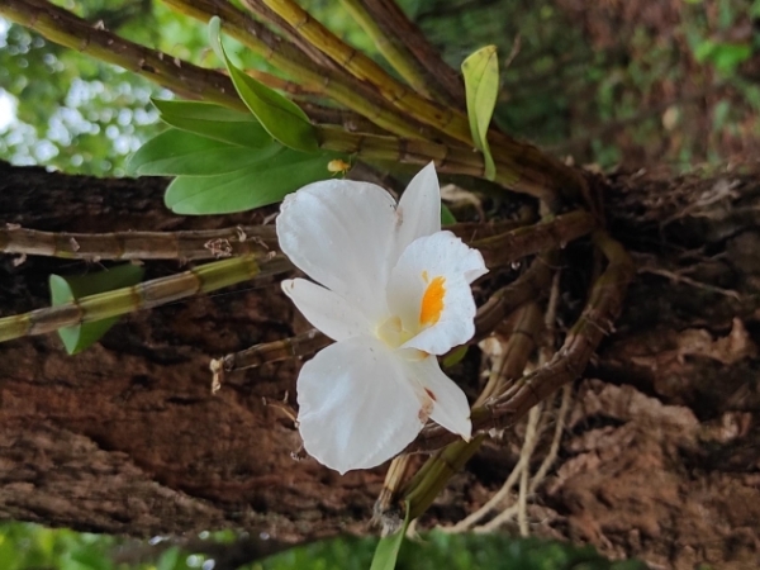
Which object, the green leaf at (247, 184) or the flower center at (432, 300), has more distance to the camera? the green leaf
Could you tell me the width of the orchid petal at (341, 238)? 28 millimeters
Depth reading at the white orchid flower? 258 millimeters
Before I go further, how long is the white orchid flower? 67 millimeters
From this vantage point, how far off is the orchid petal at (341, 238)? 257 millimeters
